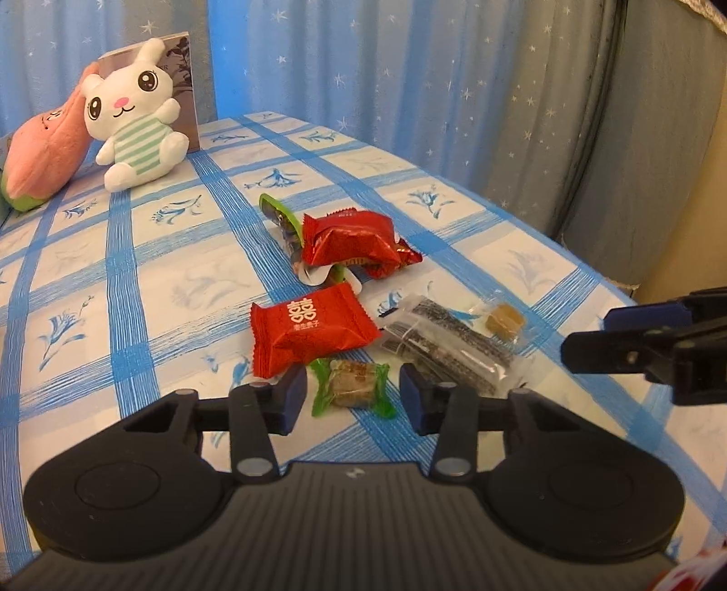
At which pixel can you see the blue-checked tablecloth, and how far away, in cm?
[150,291], 21.9 cm

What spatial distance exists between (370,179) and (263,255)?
167 millimetres

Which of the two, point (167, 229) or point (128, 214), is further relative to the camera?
point (128, 214)

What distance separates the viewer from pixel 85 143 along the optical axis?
0.35m

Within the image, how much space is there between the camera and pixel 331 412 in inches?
6.43

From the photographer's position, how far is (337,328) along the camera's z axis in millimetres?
176

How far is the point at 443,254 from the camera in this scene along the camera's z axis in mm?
267

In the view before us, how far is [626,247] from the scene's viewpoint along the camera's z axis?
31.90 inches

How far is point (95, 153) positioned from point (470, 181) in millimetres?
987

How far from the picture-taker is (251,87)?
0.61m

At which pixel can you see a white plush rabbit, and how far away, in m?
(136,122), 0.303 m

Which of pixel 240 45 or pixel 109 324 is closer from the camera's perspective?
pixel 109 324

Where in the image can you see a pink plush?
(42, 154)

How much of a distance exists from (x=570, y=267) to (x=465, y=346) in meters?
0.17

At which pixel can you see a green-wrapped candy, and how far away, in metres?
(352, 389), 0.160 metres

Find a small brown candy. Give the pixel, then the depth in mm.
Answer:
[504, 321], 201 mm

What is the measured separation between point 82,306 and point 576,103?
4.107 feet

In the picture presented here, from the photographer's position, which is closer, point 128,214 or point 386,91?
point 128,214

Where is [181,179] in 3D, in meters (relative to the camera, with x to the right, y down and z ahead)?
(-0.208, -0.130, 0.356)

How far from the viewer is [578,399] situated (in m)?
0.17

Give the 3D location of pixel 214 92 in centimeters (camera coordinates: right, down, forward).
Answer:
(-28.7, -40.1, 57.0)

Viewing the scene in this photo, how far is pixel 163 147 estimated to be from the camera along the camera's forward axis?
1.088 ft

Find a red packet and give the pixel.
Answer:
[309,332]
